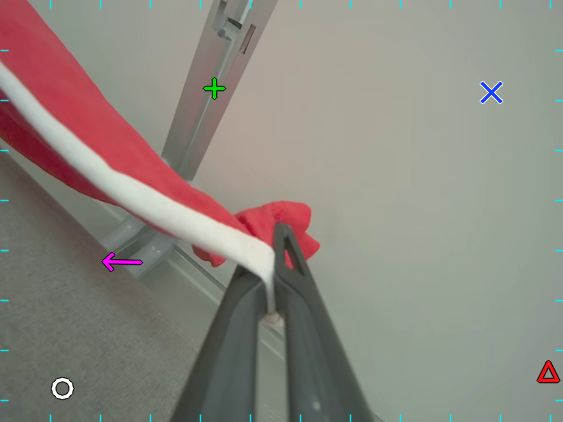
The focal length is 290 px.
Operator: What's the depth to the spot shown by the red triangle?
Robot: Depth: 0.415 meters.
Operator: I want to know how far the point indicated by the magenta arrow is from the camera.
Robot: About 0.222 meters from the camera.
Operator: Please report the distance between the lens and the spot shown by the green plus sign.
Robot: Close to 0.408 meters.
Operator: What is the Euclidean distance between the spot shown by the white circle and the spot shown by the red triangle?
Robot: ~0.577 meters
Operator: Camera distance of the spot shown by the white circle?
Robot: Roughly 0.144 meters.
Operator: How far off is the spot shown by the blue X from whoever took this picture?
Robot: I'd say 0.303 meters.
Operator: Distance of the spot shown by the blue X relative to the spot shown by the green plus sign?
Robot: They're about 0.330 meters apart.
